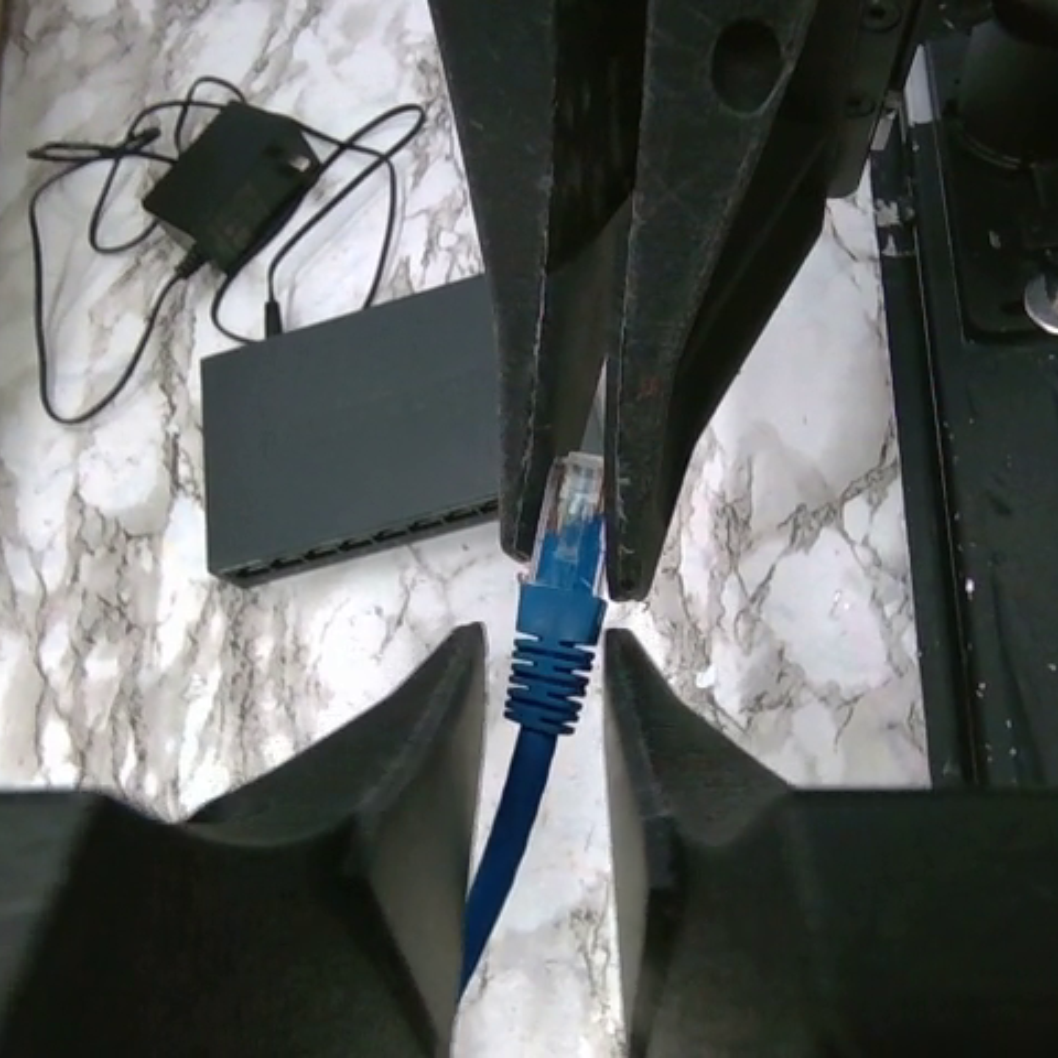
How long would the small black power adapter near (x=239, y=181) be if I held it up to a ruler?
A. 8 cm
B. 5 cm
A
